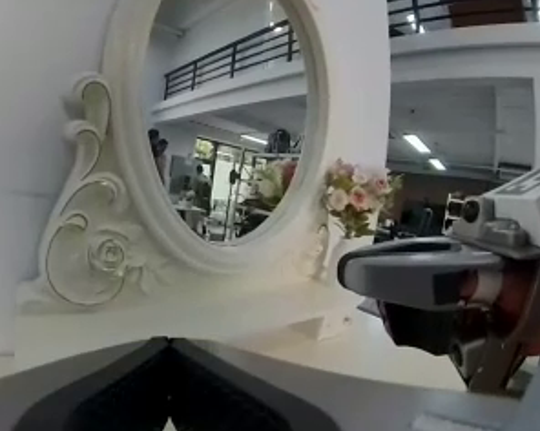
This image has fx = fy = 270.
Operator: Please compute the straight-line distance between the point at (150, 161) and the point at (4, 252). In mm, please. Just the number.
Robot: 232
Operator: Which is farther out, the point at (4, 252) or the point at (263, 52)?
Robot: point at (263, 52)
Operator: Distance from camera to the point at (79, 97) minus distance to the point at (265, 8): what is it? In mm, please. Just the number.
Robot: -272
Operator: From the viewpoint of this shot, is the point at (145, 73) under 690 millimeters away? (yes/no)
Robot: yes
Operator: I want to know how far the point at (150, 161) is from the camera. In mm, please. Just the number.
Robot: 342
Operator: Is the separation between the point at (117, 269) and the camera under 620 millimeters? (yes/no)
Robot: yes
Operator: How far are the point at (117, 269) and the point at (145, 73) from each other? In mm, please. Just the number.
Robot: 270
